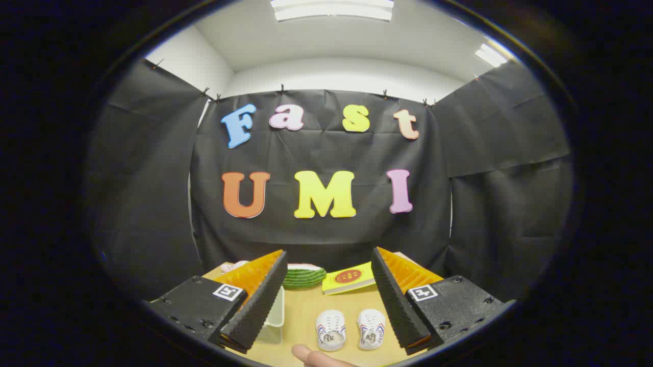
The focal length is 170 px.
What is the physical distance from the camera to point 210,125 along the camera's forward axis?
1036 millimetres

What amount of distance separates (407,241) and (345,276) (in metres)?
0.555

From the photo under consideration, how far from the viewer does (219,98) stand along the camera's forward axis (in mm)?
1090

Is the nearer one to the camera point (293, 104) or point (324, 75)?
point (293, 104)

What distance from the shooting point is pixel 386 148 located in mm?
1103

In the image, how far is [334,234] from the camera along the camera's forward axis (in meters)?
0.983

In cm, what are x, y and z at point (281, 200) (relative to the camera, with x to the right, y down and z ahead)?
(-30.7, 7.2, 99.5)

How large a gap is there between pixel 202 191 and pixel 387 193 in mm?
1273

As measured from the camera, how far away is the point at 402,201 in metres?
1.044

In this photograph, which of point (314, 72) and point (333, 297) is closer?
point (333, 297)

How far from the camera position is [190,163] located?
88.9 centimetres

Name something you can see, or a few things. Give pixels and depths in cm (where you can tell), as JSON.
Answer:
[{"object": "plain white wall", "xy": [342, 76], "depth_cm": 129.2}, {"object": "white ceiling", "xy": [331, 41]}, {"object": "shoes", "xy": [332, 328]}, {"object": "pale wooden tabletop", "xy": [306, 316]}]

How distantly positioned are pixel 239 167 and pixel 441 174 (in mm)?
1462

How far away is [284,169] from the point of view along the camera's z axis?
3.400 ft

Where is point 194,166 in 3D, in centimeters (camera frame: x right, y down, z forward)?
(-101.6, -20.4, 92.4)

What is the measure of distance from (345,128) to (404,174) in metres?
0.557

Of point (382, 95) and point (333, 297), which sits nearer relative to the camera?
point (333, 297)

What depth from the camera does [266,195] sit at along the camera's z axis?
0.992m
